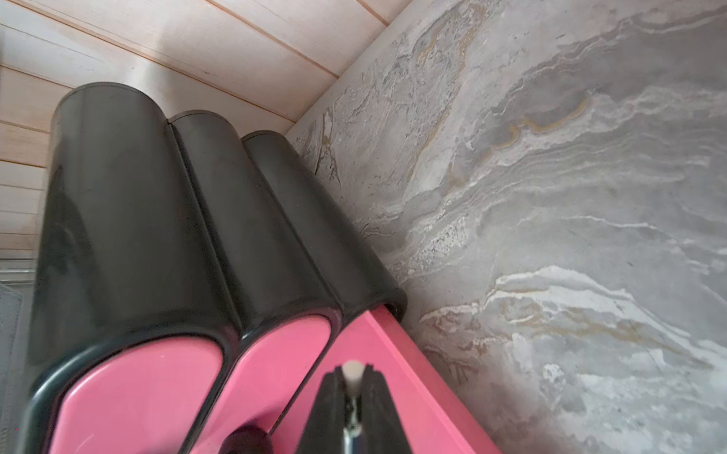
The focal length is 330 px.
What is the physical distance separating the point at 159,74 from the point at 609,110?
13.38 inches

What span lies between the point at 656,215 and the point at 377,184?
16.6 centimetres

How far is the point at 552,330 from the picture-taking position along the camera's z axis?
6.69 inches

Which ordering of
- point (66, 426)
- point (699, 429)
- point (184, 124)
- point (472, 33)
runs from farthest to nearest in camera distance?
point (184, 124) → point (472, 33) → point (699, 429) → point (66, 426)

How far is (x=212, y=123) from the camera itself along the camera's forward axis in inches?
9.67

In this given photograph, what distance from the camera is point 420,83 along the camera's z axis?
9.29 inches

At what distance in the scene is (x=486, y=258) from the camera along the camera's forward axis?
0.195 m

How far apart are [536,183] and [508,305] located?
0.064 m

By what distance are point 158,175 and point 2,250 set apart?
21.99 inches

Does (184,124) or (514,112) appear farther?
(184,124)

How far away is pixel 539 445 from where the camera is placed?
0.172 meters

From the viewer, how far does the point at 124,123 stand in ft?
0.599

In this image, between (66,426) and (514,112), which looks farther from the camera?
(514,112)

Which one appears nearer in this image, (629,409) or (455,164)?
(629,409)

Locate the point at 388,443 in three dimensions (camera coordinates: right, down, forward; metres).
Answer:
(0.005, 0.042, 0.071)

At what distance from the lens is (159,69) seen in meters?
0.281

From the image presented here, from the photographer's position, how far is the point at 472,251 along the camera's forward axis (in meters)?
0.201

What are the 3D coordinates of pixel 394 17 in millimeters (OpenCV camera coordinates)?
(27, -174, 279)

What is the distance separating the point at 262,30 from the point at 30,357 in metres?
0.257

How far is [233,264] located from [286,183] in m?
0.097

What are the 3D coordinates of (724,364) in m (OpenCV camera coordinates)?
(0.135, 0.048, 0.130)

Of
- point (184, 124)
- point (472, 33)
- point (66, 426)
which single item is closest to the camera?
point (66, 426)

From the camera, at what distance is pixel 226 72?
0.978 ft
